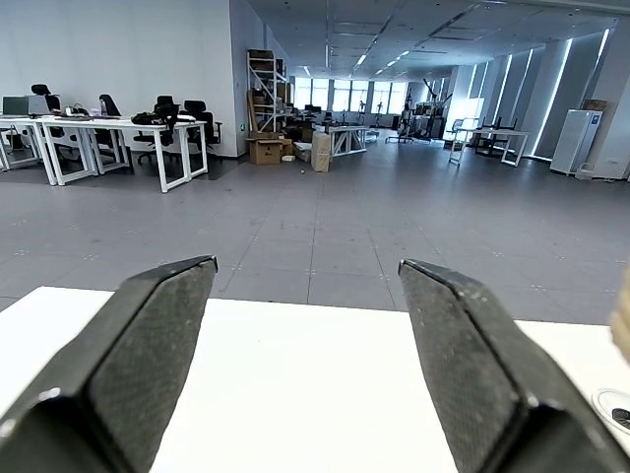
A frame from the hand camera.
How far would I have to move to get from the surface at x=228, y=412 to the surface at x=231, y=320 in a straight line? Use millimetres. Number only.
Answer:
126
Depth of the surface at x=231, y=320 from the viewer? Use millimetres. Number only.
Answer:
375
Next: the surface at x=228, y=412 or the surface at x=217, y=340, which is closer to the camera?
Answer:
surface at x=228, y=412
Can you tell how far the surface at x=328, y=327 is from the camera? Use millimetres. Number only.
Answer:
370
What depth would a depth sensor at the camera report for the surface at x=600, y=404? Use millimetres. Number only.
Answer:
288
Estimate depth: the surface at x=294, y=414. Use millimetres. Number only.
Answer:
267
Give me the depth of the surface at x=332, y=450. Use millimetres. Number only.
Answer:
241
